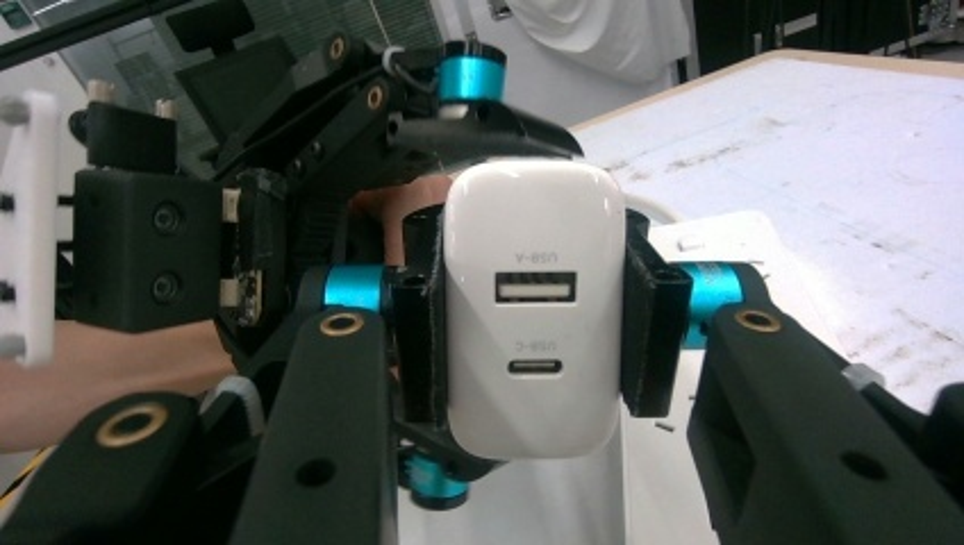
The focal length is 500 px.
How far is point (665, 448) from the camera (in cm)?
17.9
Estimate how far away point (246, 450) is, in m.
0.063
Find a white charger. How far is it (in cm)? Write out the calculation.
Pixel: (533, 244)
Endpoints: (534, 160), (534, 457)
Size in the image = 457 - 160 = 297 px
Actual size ~ 5.8 cm
Distance from the camera = focal length * actual size / size in the image = 500 * 5.8 / 297 = 9.8 cm
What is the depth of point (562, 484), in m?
0.213
